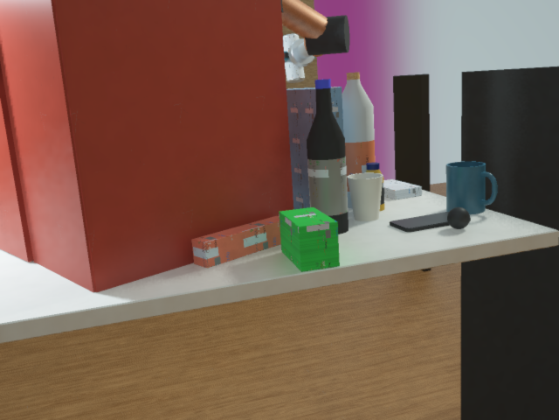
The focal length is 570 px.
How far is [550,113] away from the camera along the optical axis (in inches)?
54.61

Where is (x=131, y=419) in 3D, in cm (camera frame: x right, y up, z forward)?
(-57.6, -81.4, 223.7)

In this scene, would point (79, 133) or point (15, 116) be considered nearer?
point (79, 133)

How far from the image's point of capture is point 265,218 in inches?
44.21

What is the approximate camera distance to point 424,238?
42.25 inches

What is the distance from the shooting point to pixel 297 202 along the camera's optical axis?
131.8 centimetres

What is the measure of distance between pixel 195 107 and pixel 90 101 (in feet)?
0.613

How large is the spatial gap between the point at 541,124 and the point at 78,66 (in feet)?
3.629

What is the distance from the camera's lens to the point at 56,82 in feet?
2.786

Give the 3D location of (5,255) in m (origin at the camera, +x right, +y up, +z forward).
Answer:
(-0.548, -0.092, 1.150)

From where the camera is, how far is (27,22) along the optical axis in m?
0.886

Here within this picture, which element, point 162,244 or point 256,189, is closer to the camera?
point 162,244

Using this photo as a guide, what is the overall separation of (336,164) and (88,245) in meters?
0.484

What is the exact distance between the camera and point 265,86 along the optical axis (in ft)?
3.555

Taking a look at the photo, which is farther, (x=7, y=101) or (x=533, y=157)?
(x=533, y=157)

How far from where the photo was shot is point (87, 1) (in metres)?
0.839

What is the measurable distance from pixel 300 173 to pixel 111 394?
1624 mm
